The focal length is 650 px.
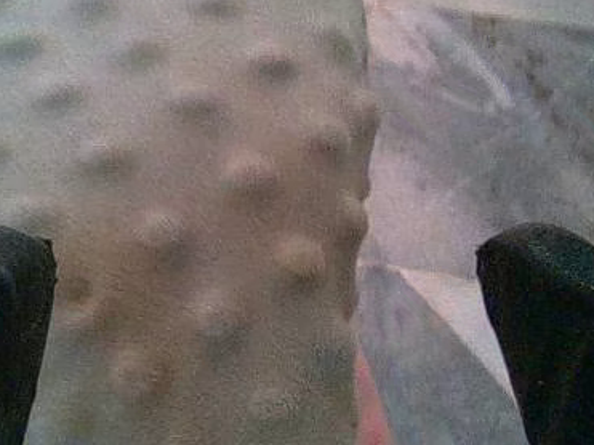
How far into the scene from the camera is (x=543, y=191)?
2.104 ft

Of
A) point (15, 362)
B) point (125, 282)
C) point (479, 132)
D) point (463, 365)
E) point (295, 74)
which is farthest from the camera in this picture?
point (479, 132)

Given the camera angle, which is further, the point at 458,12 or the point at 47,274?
the point at 458,12

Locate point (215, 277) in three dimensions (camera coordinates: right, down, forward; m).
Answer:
(-0.015, 0.010, 0.116)

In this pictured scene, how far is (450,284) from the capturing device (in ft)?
1.956

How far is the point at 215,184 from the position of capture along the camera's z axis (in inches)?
4.71

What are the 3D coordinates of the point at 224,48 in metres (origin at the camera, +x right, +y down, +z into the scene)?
(-0.015, -0.036, 0.133)

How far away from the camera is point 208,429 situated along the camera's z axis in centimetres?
11.1

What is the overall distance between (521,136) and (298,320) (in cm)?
60.4

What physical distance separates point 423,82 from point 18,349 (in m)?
0.656

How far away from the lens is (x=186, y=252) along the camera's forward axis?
0.379 ft

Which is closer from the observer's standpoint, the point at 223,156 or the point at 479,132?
the point at 223,156

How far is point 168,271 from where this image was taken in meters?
0.114

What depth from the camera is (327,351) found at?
0.385 feet

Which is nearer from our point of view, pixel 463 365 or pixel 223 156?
pixel 223 156

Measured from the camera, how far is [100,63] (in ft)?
0.418

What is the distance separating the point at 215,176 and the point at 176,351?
0.032m

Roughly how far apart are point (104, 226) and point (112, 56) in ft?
0.125

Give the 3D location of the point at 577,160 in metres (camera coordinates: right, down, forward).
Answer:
(0.266, -0.059, 0.659)

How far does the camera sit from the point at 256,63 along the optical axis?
13.2 cm

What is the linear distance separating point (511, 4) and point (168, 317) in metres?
0.751

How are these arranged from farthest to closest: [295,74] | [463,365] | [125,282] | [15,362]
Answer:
[463,365]
[295,74]
[125,282]
[15,362]

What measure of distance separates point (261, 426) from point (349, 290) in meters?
0.031
